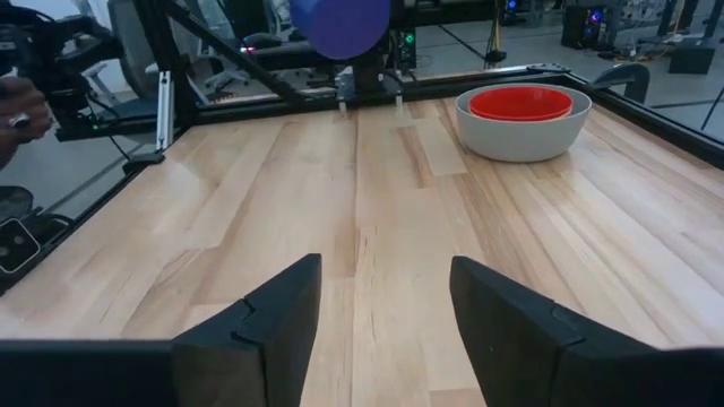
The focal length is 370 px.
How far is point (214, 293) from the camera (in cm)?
31.1
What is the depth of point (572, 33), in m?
4.216
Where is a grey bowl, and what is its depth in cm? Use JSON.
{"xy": [516, 141], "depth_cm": 42.6}
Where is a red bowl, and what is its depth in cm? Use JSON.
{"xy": [516, 103], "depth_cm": 50.4}
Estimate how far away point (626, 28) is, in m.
3.923
